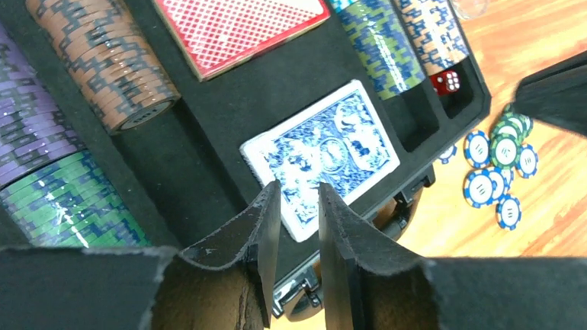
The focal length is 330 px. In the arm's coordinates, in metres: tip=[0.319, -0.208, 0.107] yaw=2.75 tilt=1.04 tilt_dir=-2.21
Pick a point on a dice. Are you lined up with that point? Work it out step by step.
Dice: at (445, 81)
Where the gripper would land if lowered vertically: (267, 186)
Error right in the image ≈ 0.151 m
Error up in the image ≈ 0.086 m
Image right, in the arm's axes = (cos(yaw), sin(yaw)) = (cos(2.75), sin(2.75)) = (-0.924, 0.382)
Image up, in the arm's axes = (-sin(yaw), cos(yaw)) = (-0.382, -0.924)
Move = error right * image right + error up * image up = 0.151 * (-0.924, 0.382) + 0.086 * (-0.382, -0.924) = (-0.172, -0.022) m
New position = tip + move = (0.319, -0.208) + (-0.172, -0.022) = (0.147, -0.230) m
Length of the move = sqrt((-0.172)^2 + (-0.022)^2) = 0.173 m
Lined up (within 0.02 m)? 0.173 >= 0.02, so no
